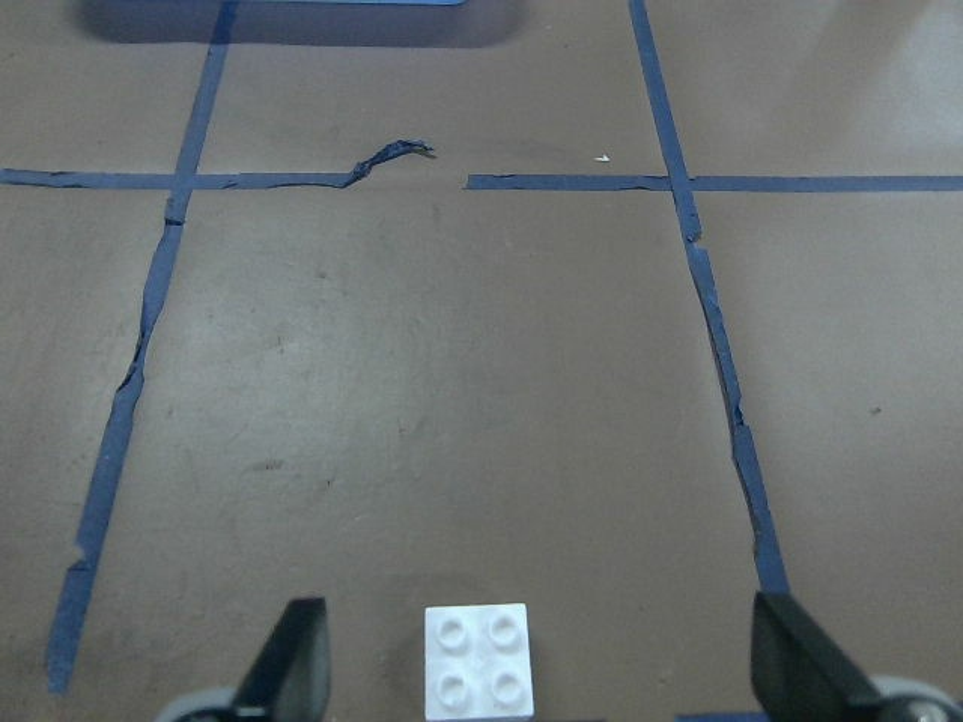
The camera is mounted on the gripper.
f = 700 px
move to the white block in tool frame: left by 1 inch, down by 1 inch and forward by 2 inches
